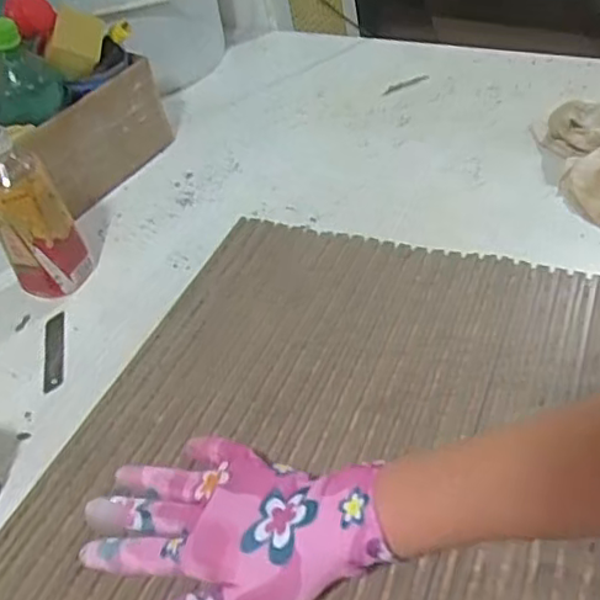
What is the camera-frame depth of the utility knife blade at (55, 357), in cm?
69.8
